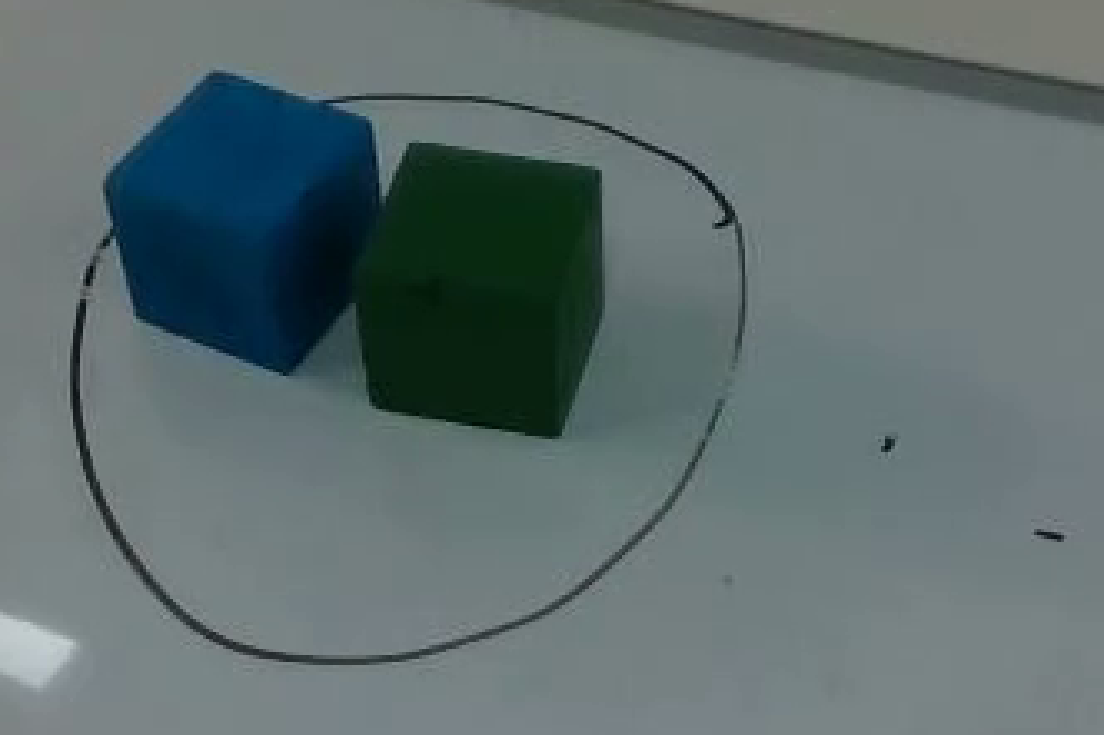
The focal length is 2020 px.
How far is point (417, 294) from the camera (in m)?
0.47
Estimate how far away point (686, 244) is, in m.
0.55
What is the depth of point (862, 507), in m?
0.48
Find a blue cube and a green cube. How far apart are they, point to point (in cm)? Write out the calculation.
Blue cube: pixel (237, 214), depth ≈ 48.5 cm
Green cube: pixel (483, 287), depth ≈ 46.5 cm
Offset across the image ≈ 6.2 cm
Depth offset = 48.5 − 46.5 = 2.0 cm
Straight-line distance = √(offset across the image² + depth offset²) = √(6.2² + 2.0²) = 6.5 cm
